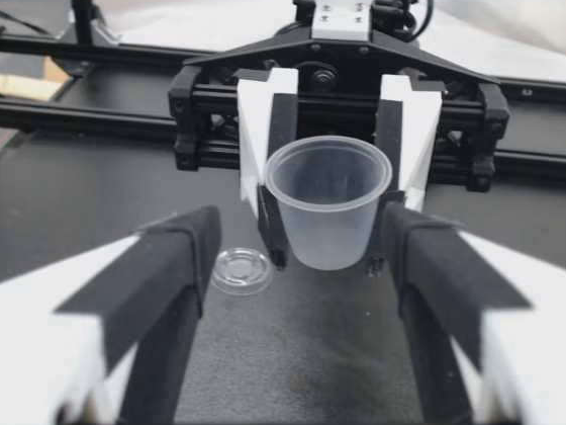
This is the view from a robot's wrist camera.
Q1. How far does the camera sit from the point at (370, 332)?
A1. Around 17.4 inches.

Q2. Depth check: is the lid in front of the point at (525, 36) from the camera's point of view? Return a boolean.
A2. True

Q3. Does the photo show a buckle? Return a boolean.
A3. False

